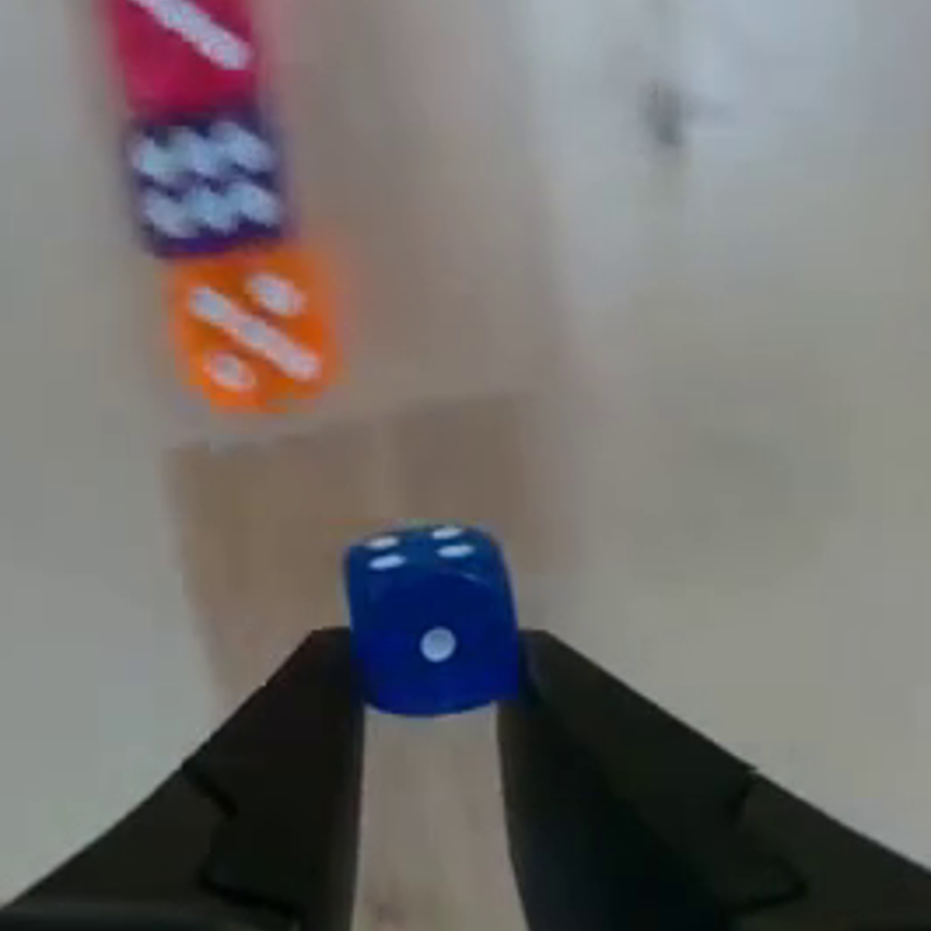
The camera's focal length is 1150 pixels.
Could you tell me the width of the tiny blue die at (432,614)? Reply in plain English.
Close to 0.6 in.
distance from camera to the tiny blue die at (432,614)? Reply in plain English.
I'd estimate 3.9 in.
